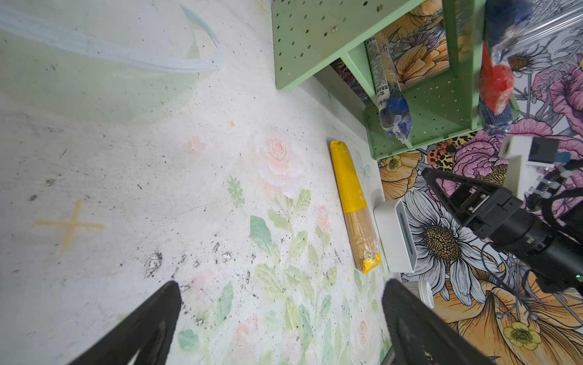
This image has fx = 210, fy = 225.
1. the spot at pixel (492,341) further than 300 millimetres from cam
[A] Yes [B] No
A
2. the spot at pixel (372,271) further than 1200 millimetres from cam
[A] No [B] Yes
A
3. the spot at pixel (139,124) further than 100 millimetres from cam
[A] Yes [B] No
A
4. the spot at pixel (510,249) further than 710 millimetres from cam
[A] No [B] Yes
A
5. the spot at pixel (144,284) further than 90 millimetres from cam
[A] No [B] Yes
B
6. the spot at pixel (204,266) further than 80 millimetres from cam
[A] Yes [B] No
A
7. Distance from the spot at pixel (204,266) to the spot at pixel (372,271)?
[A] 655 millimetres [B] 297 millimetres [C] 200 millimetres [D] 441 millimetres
D
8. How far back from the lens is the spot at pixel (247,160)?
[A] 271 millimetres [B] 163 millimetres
A
